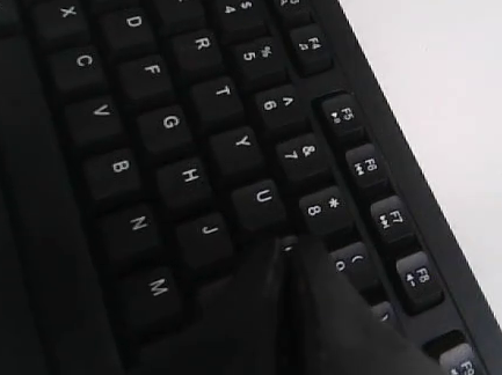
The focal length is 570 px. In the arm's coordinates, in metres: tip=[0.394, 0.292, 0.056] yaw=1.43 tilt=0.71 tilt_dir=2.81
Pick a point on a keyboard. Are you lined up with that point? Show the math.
Keyboard: pixel (147, 96)
Spot straight below the gripper: (253, 318)
Error right in the image ≈ -0.036 m
Error up in the image ≈ 0.068 m
Image right, in the arm's axes = (cos(yaw), sin(yaw)) = (cos(1.43), sin(1.43)) = (0.140, 0.990)
Image up, in the arm's axes = (-sin(yaw), cos(yaw)) = (-0.990, 0.140)
Move = error right × image right + error up × image up = -0.036 × (0.140, 0.990) + 0.068 × (-0.990, 0.140) = (-0.072, -0.026) m
New position = tip + move = (0.394, 0.292) + (-0.072, -0.026) = (0.322, 0.266) m
Length of the move = √((-0.072)² + (-0.026)²) = 0.077 m
Lined up (within 0.02 m)? 0.077 ≥ 0.02, so no
